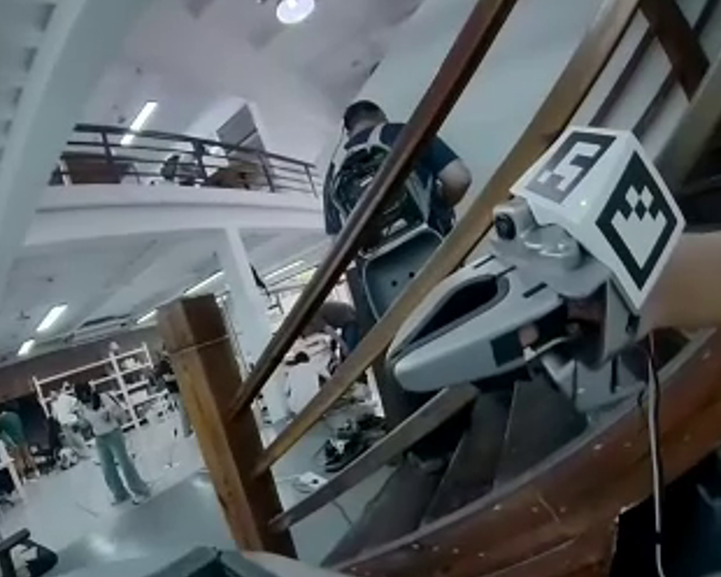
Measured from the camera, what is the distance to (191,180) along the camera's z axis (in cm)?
411.0

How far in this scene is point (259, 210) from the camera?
15.056ft

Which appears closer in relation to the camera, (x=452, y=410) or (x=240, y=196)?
(x=452, y=410)

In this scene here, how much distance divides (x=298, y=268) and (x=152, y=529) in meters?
5.113

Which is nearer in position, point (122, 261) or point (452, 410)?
point (452, 410)

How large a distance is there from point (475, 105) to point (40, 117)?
2.170m

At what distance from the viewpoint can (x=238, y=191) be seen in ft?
13.914

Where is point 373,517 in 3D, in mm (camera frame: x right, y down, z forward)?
(116, 941, 1332)

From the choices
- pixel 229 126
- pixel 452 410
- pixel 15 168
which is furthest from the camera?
pixel 229 126

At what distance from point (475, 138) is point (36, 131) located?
2.208m

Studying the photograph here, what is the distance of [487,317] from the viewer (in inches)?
8.51

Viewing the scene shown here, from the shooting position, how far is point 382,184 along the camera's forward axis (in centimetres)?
73.8

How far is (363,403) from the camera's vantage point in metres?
3.737

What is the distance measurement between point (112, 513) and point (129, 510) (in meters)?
0.183

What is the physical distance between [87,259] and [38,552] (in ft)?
11.370

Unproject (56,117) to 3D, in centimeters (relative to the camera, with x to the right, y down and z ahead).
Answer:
(-126.2, -90.1, 120.7)

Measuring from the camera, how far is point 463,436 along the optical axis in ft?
4.926

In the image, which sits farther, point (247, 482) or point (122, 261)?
point (122, 261)

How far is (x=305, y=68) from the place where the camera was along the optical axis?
612.3 cm

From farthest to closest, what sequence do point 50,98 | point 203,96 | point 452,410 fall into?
point 203,96
point 50,98
point 452,410

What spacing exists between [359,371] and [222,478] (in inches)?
24.42

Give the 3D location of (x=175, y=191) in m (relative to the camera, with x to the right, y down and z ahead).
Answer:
(-1.792, -1.084, 3.331)

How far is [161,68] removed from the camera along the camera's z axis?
13.689ft
